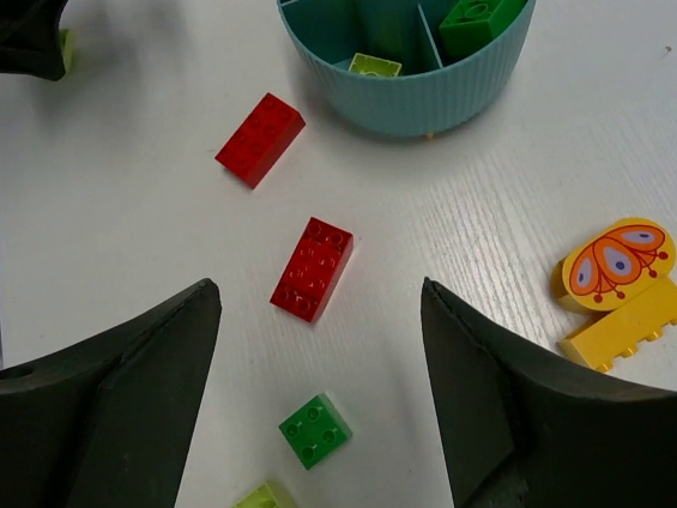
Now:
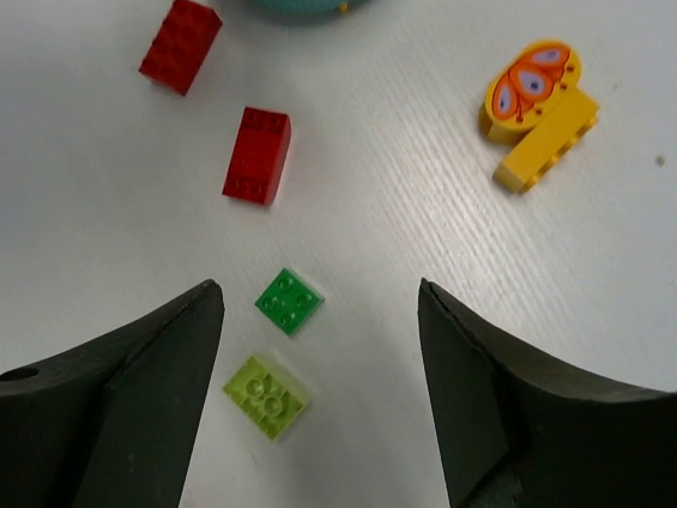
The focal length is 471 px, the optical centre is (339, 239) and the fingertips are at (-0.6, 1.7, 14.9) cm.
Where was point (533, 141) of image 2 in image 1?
[609, 326]
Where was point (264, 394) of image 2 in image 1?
out of view
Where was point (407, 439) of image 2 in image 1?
out of view
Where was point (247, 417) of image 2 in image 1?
out of view
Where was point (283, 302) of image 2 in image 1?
[308, 433]
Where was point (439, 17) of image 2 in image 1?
[526, 163]
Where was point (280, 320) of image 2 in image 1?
[302, 453]
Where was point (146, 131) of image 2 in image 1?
[209, 217]
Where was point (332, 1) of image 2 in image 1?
[419, 129]
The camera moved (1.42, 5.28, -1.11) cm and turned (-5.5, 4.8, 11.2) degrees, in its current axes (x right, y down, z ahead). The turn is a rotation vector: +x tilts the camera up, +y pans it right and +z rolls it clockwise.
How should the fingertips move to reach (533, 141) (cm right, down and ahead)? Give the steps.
Match in image 1: (609, 326)
Lens distortion: small
Without the rotation = (609, 326) rotated by (5.5, -4.8, -11.2) degrees = (564, 230)
Shift in y = 230 - 141 = 89 px
Pixels from centre = 230 - 239 = -9 px
Depth = (focal length * move down - pixels from centre * move ahead) / shift = (471 * 5.28 - (-9) * (-1.11)) / 89 = (2486.88 - 9.99) / 89 = 2476.89 / 89 = 27.8 cm
Right of the camera = (x - centre x) * depth / focal length = (533 - 339) * 27.8 / 471 = 11.5 cm
Down from the camera = (y - centre y) * depth / focal length = (141 - 239) * 27.8 / 471 = -5.8 cm
From the fingertips = (right, down, depth) - fingertips = (11.5, -5.8, 27.8) - (-0.6, 1.7, 14.9) = (12.1, -7.5, 12.9) cm
Would the fingertips close on that exact spot? no
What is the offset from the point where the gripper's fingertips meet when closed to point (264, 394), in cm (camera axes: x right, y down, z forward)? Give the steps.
Match in image 1: out of view, so can't triangulate
Depth: about 29.6 cm
Right of the camera = (x - centre x) * depth / focal length = (264 - 339) * 29.6 / 471 = -4.7 cm
Down from the camera = (y - centre y) * depth / focal length = (394 - 239) * 29.6 / 471 = 9.7 cm
From the fingertips = (right, down, depth) - fingertips = (-4.7, 9.7, 29.6) - (-0.6, 1.7, 14.9) = (-4.1, 8.0, 14.7) cm
Would the fingertips close on that exact spot? no
